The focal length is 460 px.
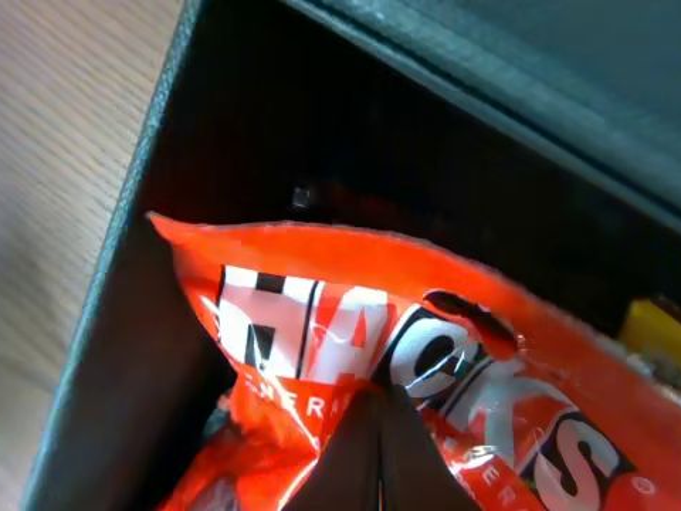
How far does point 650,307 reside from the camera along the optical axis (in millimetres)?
90

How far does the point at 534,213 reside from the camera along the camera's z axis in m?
0.118

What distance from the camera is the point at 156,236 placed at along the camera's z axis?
8.0 cm

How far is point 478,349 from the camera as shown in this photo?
91 mm

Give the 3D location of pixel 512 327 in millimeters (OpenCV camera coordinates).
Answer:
(32, 13, 82)

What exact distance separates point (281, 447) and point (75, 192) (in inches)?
4.92

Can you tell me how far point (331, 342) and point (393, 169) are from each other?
0.062m

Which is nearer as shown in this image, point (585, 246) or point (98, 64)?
point (585, 246)

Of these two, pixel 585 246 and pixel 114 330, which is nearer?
pixel 114 330

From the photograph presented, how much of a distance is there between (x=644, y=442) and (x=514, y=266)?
0.053 metres

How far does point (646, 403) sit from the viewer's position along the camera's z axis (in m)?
0.080

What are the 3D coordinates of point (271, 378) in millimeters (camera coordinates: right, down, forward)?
(-12, 23, 86)

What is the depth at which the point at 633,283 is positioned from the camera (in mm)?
115

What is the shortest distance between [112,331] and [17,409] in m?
0.176

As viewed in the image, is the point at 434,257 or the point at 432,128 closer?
the point at 434,257

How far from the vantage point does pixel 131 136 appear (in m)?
0.156

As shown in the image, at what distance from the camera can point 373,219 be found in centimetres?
13.0

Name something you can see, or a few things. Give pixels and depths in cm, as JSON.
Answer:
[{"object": "creased orange packet", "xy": [491, 383], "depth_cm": 9.5}]
